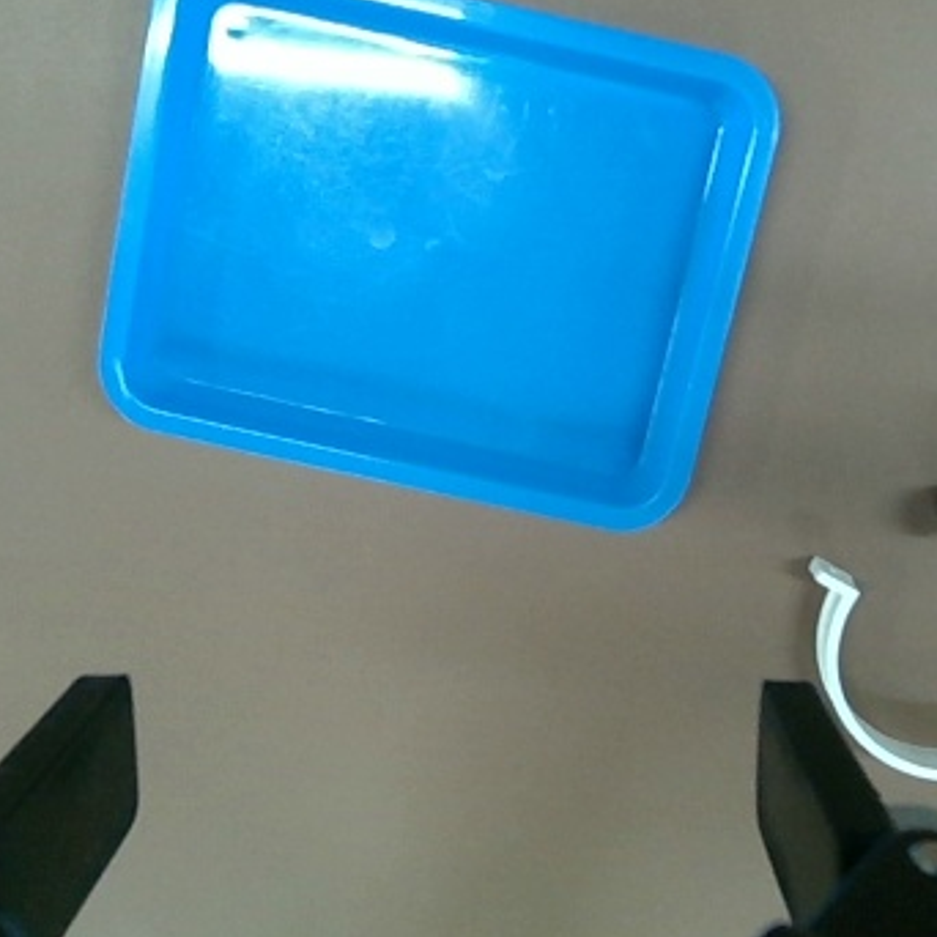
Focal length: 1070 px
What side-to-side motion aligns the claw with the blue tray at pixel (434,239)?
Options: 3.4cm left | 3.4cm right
3.4cm left
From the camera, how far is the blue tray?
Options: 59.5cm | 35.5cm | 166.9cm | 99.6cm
59.5cm
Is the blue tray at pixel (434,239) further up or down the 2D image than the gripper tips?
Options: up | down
up
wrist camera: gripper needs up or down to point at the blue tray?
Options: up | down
up
